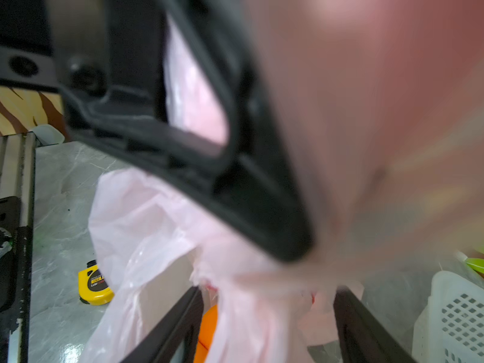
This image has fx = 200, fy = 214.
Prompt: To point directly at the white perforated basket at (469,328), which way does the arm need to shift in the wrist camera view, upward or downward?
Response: Looks like down.

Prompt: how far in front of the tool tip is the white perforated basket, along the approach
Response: Looks like 127 millimeters.

